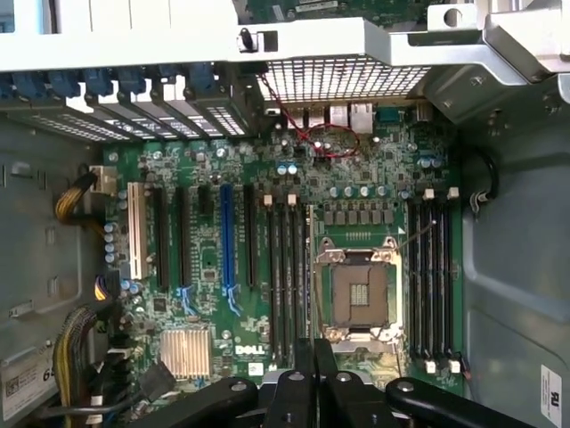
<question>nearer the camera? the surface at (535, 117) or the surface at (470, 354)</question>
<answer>surface at (535, 117)</answer>
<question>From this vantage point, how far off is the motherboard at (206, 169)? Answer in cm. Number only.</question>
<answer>31.5</answer>
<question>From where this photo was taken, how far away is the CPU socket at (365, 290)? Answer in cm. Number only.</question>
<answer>30.9</answer>
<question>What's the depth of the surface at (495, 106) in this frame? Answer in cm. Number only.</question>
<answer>20.7</answer>
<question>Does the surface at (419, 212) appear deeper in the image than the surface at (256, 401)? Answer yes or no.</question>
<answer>Yes</answer>
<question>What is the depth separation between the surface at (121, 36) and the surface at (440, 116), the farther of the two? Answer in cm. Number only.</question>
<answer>13.9</answer>
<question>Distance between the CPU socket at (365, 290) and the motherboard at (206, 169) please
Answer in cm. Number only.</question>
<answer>17.8</answer>
